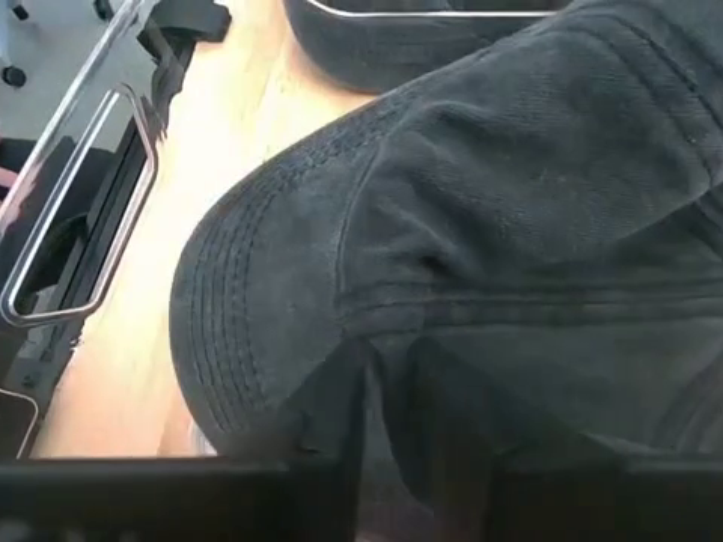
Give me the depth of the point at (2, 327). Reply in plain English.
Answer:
The point at (2, 327) is at a depth of 19.2 cm.
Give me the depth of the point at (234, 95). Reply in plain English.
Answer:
The point at (234, 95) is at a depth of 28.5 cm.
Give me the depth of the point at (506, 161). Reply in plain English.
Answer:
The point at (506, 161) is at a depth of 11.7 cm.
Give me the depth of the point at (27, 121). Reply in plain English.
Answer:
The point at (27, 121) is at a depth of 150.0 cm.
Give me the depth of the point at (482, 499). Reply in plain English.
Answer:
The point at (482, 499) is at a depth of 6.6 cm.
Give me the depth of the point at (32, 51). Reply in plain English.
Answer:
The point at (32, 51) is at a depth of 165.8 cm.
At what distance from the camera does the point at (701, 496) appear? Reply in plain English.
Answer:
Looking through the camera, the point at (701, 496) is about 3.6 cm away.
